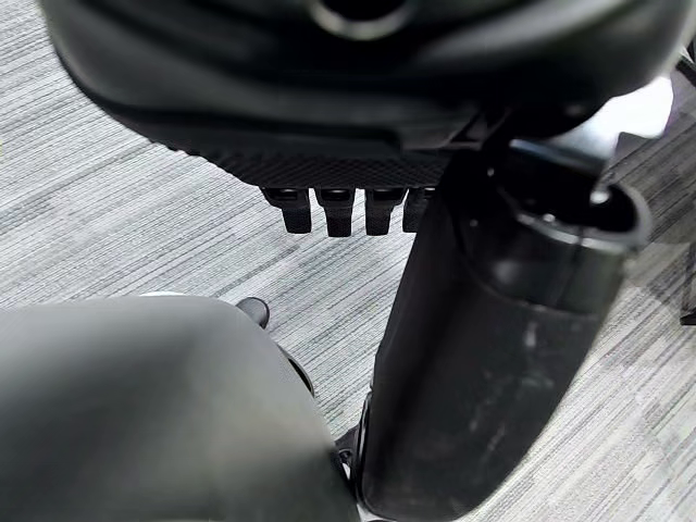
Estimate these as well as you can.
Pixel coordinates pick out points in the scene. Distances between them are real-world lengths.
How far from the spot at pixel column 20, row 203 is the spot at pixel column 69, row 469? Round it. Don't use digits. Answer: seventy-three centimetres
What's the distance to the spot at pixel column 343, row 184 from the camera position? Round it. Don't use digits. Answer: nine centimetres
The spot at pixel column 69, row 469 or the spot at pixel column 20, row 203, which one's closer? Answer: the spot at pixel column 69, row 469
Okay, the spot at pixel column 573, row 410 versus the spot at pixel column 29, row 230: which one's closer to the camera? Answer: the spot at pixel column 29, row 230
